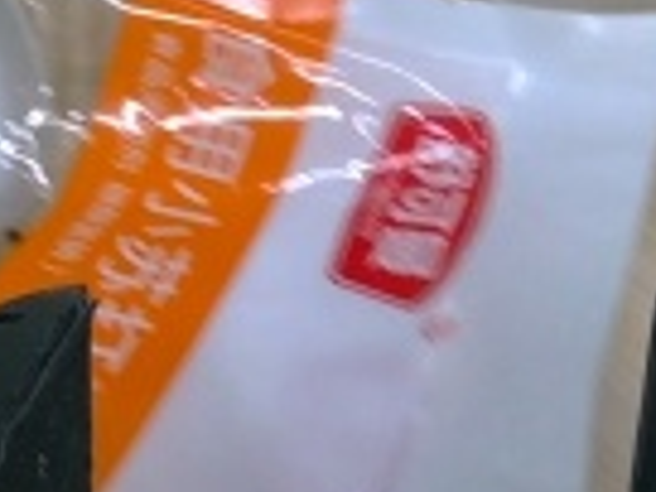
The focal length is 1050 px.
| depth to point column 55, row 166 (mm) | 181 |
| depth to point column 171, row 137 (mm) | 182 |
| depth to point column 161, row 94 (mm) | 186 |
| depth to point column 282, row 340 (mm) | 159 |
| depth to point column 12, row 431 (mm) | 73 |
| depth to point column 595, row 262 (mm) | 172 |
